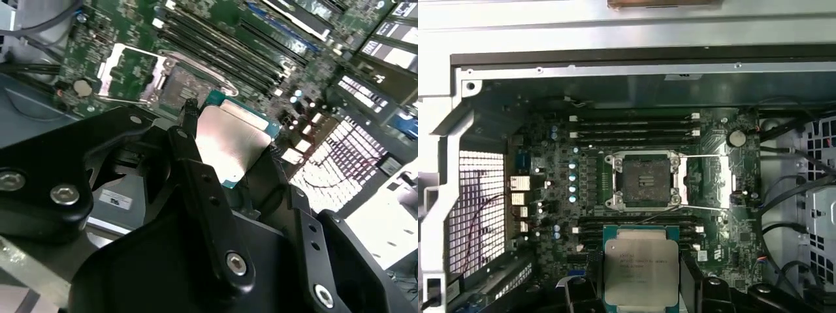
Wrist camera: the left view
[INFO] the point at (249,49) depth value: 28.4 cm
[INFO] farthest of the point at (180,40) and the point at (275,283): the point at (180,40)
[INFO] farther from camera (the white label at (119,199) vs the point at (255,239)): the white label at (119,199)
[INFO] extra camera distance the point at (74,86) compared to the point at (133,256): 23.8 cm
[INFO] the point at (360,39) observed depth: 28.0 cm
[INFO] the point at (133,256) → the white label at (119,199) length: 20.6 cm
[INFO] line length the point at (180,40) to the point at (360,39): 19.6 cm
